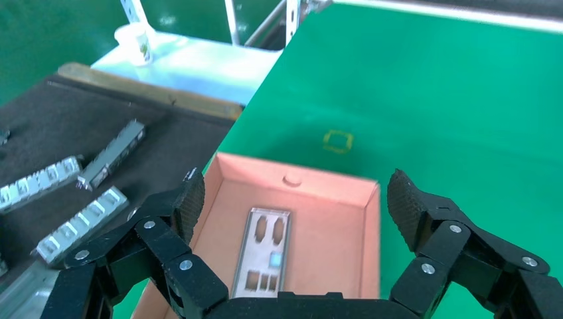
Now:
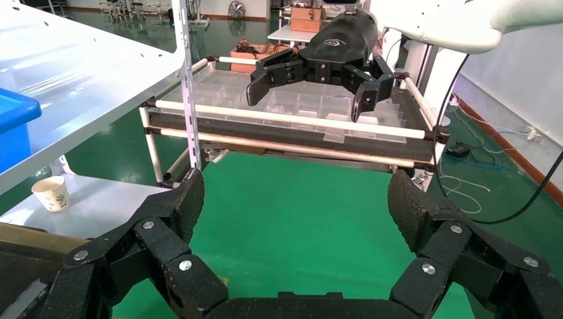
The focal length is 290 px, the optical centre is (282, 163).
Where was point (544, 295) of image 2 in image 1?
on the gripper
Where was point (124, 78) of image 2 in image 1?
out of view
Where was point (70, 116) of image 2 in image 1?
out of view
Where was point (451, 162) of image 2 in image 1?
out of view
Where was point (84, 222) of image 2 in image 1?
[170, 78]
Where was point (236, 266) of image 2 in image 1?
[359, 123]
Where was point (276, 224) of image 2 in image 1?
[407, 83]
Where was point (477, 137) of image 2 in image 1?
out of view
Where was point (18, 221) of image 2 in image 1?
[107, 72]
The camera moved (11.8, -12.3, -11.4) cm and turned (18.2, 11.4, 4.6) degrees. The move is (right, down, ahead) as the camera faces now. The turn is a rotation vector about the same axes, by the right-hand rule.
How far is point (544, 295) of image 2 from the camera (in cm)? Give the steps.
Match in image 1: it moves with the camera, so can't triangulate
Depth by eye ≈ 7.9 cm
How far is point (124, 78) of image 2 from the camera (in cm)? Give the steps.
Match in image 1: out of view, so can't triangulate
Depth by eye ≈ 66.4 cm
